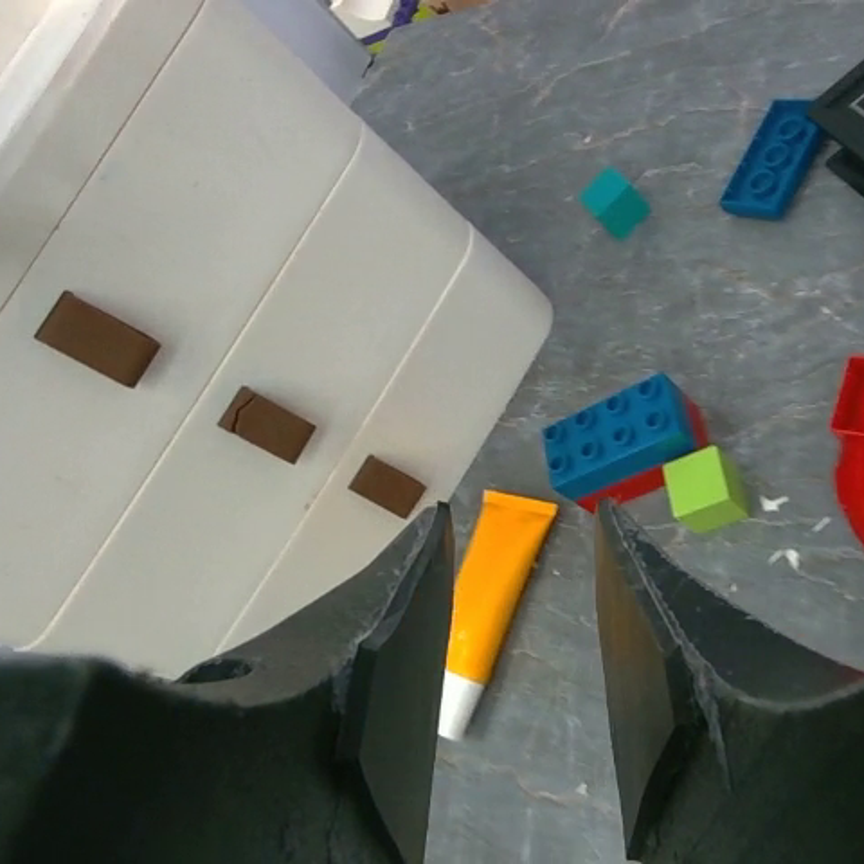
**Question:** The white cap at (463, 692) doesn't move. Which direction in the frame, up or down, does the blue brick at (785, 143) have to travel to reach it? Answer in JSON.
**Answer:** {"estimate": "down"}

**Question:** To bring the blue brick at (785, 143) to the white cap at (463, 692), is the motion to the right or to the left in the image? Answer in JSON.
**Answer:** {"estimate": "left"}

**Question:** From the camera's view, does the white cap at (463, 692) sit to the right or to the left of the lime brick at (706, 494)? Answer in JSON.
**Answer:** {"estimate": "left"}

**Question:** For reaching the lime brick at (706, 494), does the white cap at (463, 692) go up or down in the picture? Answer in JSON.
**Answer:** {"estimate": "up"}

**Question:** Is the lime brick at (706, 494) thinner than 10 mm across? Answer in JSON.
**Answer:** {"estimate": false}

